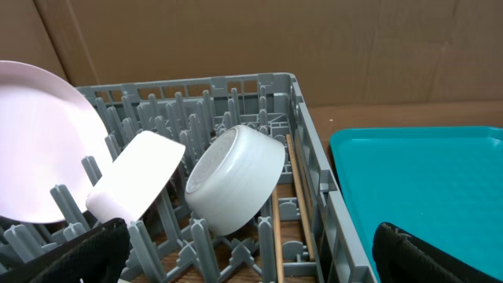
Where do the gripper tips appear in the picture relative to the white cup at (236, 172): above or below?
The gripper tips appear below the white cup at (236, 172) in the picture.
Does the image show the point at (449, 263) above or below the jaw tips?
The point at (449, 263) appears below the jaw tips in the image.
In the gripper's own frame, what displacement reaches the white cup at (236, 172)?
Shift 1.3 cm left, 4.8 cm down and 11.6 cm forward.
